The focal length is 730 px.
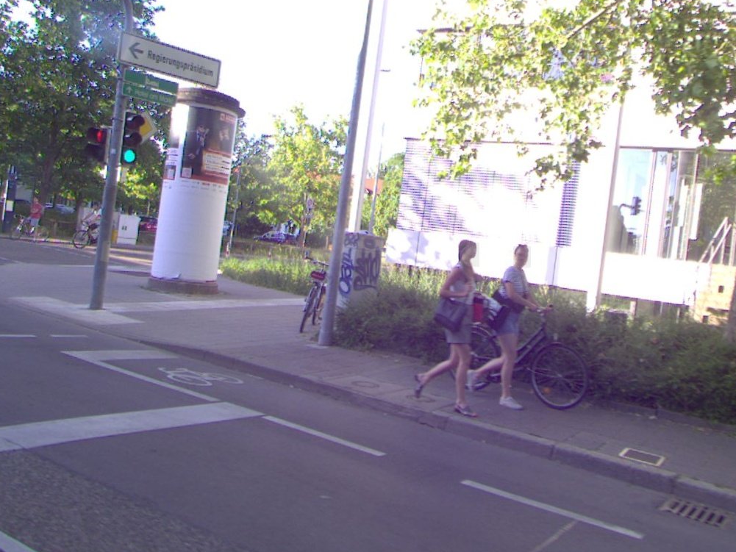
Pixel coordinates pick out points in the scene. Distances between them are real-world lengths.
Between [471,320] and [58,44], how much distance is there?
30519 millimetres

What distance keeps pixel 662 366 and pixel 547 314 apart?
1523 mm

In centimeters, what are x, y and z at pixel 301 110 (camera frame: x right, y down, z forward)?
(-484, -1169, 5337)

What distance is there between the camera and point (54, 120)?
3430cm

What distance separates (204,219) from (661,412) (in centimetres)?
1039

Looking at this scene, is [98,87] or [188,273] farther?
[98,87]

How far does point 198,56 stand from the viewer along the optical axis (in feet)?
41.6

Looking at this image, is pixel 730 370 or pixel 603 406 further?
pixel 603 406

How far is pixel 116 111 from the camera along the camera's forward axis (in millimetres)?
35140

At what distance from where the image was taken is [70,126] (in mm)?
36585

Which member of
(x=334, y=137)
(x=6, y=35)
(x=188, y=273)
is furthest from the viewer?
(x=334, y=137)

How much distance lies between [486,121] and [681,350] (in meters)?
5.56

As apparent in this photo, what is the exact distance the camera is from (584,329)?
8.93 m

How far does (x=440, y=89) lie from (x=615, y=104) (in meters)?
3.27

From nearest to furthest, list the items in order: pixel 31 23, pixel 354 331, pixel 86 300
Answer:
1. pixel 354 331
2. pixel 86 300
3. pixel 31 23

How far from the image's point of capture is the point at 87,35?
3498 centimetres

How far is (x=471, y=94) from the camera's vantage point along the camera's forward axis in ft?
42.2

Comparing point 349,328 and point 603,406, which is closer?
point 603,406

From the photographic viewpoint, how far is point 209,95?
602 inches

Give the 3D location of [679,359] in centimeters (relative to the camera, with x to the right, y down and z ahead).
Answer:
(362, 93, 820)

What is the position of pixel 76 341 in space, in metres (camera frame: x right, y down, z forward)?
(-3.59, 0.77, 9.31)

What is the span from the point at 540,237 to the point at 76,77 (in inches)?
905

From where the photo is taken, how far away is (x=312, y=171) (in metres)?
51.3
